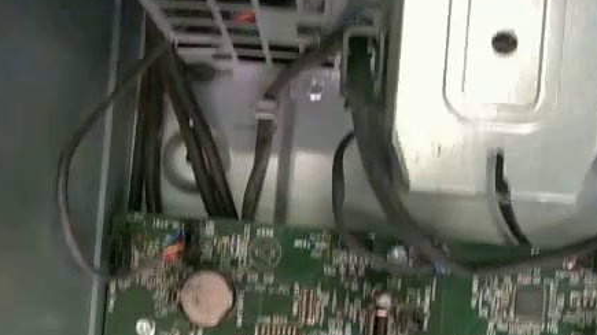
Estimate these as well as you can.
**Width of the round coin battery please. [centimetres] Return JSON.**
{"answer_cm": 2.2}

**Estimate depth: the round coin battery. [centimetres] Return JSON.**
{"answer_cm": 20.6}

